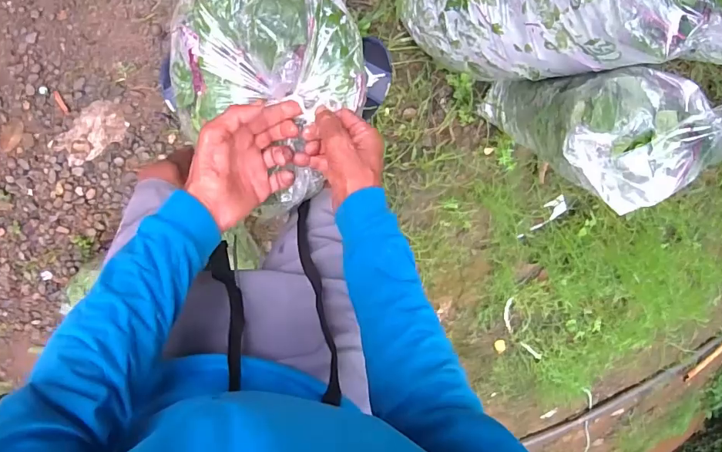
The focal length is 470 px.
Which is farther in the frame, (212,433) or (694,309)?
(694,309)

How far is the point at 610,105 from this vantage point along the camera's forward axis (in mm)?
635

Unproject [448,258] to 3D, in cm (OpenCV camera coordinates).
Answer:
(28.5, 10.1, 151.9)

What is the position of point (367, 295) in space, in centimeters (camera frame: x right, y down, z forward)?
(0.6, 6.3, 43.2)

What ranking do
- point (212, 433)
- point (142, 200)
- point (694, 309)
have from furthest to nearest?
point (694, 309) → point (142, 200) → point (212, 433)

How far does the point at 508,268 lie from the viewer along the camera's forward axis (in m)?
1.58

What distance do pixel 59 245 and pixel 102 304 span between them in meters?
0.97

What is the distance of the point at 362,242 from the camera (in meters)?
0.44

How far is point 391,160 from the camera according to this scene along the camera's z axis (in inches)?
47.09

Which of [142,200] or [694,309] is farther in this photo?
[694,309]

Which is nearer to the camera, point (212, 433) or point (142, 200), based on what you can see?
point (212, 433)

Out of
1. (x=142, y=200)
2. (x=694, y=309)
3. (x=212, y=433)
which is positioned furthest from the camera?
(x=694, y=309)

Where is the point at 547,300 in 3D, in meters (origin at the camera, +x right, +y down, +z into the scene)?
(0.754, 0.283, 1.777)

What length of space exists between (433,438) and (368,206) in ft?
0.71

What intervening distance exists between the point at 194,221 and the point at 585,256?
1.46 meters

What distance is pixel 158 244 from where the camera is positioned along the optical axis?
15.38 inches

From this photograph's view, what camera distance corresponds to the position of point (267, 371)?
486 millimetres

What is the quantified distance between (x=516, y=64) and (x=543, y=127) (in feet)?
0.44

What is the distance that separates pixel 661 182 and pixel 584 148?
0.524ft

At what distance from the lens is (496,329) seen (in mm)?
1807

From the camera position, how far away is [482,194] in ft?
4.39

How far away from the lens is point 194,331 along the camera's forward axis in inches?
19.48

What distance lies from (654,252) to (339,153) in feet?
5.21
